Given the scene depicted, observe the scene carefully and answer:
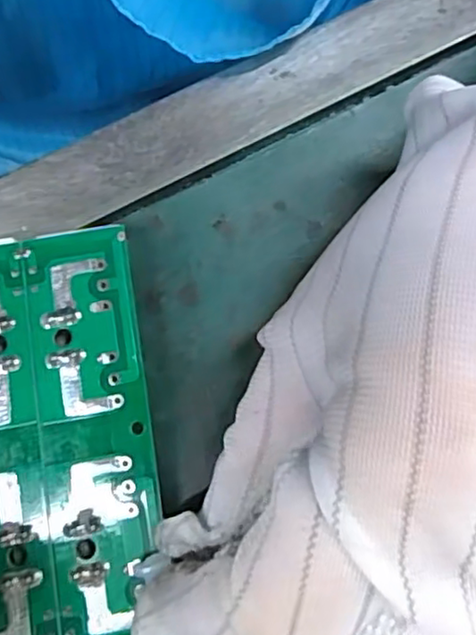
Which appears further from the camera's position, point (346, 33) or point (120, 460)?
point (346, 33)

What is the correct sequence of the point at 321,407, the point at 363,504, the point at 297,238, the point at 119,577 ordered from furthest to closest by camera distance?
the point at 297,238 > the point at 119,577 > the point at 321,407 > the point at 363,504

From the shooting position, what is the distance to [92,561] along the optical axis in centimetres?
15.6

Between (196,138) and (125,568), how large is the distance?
0.114 meters

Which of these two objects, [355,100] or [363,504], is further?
[355,100]

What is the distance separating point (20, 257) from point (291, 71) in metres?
0.093

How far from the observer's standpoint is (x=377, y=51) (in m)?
0.183

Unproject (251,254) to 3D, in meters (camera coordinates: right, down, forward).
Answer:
(0.004, -0.018, 0.180)

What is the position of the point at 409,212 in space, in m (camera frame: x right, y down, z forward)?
(0.031, -0.019, 0.115)

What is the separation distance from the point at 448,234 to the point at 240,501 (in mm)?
69

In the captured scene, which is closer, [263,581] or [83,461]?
[263,581]

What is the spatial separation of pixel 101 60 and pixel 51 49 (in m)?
0.021

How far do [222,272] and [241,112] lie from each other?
0.047 meters

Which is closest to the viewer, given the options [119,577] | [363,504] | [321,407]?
[363,504]

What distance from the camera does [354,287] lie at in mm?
112

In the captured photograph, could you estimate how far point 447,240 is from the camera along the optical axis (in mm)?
106

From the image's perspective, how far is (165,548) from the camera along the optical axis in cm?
14.7

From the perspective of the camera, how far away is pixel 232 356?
6.86 inches

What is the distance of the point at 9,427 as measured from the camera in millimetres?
160

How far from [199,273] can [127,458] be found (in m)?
0.054

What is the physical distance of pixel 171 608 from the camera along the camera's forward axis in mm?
126

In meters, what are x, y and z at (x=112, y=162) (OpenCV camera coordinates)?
(-0.036, -0.045, 0.181)

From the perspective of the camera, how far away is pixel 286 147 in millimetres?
185
